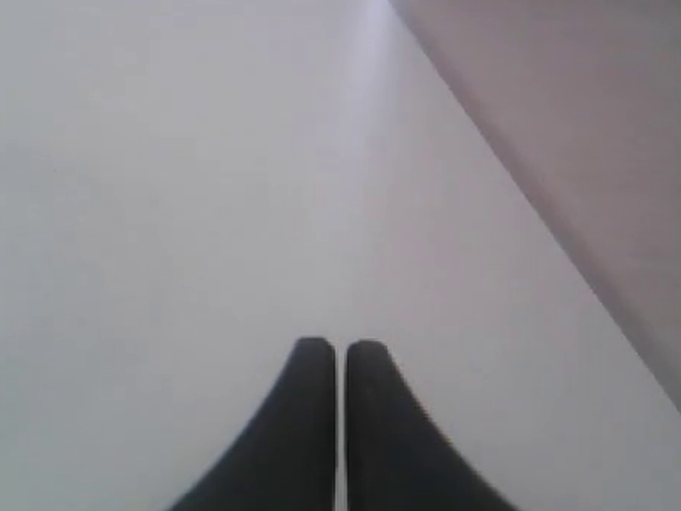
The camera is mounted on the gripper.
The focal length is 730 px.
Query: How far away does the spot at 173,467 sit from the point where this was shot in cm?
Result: About 28.8 centimeters
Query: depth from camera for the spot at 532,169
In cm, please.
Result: About 49.5 centimeters
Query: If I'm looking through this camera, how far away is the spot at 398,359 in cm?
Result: About 34.5 centimeters
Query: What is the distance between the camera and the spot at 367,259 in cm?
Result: About 39.5 centimeters
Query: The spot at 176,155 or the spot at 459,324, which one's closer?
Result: The spot at 459,324
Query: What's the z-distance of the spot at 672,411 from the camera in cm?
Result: About 34.0 centimeters
